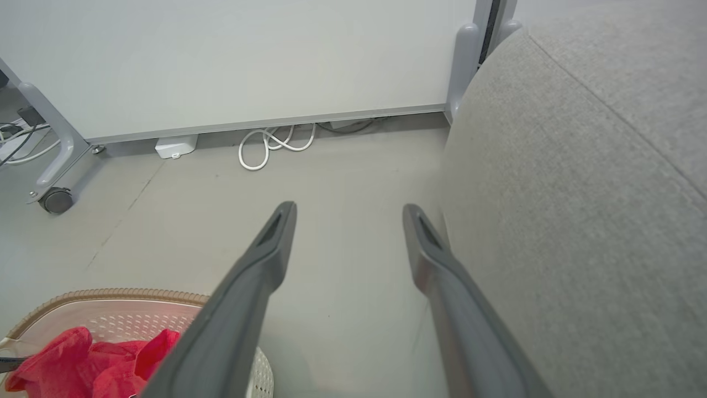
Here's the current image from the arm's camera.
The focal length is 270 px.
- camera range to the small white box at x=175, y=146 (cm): 70.6
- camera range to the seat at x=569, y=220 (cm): 14.0
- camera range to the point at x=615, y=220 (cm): 11.8
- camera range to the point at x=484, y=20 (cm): 48.6
